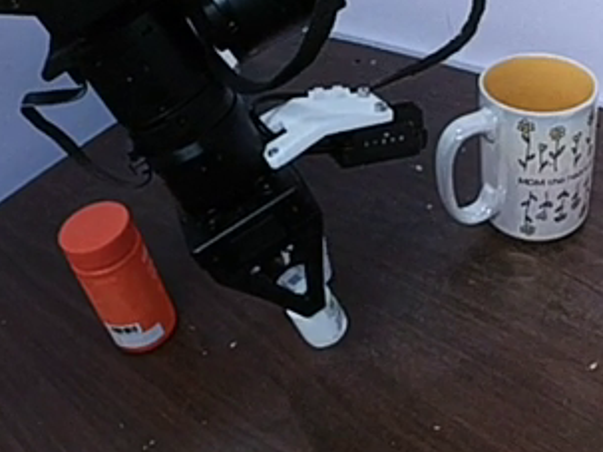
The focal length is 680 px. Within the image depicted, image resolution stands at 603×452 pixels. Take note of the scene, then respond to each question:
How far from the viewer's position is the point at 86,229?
1.437ft

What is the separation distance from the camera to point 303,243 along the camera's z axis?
36.6 centimetres

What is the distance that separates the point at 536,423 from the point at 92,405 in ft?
1.00

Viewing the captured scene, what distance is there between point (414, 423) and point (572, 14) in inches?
17.36

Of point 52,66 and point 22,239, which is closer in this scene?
point 52,66

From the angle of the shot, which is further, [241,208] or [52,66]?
[241,208]

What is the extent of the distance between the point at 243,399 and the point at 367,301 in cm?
11.6

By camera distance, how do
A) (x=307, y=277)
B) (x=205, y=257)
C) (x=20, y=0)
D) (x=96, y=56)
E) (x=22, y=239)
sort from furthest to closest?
1. (x=22, y=239)
2. (x=307, y=277)
3. (x=205, y=257)
4. (x=96, y=56)
5. (x=20, y=0)

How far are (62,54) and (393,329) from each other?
0.954 ft

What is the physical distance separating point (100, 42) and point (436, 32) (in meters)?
0.55

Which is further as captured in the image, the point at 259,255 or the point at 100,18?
the point at 259,255

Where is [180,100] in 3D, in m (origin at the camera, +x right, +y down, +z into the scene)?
(-0.057, -0.059, 0.310)

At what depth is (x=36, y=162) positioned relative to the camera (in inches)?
30.68

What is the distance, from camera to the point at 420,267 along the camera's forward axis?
0.51 meters

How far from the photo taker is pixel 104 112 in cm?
81.3

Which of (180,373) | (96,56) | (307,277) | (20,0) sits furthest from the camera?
(180,373)

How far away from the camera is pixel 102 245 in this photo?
1.389 feet

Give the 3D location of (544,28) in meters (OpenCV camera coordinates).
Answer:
(0.253, -0.203, 0.652)

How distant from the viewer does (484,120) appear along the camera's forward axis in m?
0.45

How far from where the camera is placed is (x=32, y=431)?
1.471 feet

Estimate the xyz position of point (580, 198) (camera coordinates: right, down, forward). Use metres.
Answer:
(0.209, -0.021, 0.478)

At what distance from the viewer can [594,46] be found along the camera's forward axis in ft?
2.04

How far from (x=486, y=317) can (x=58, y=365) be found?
1.059 feet
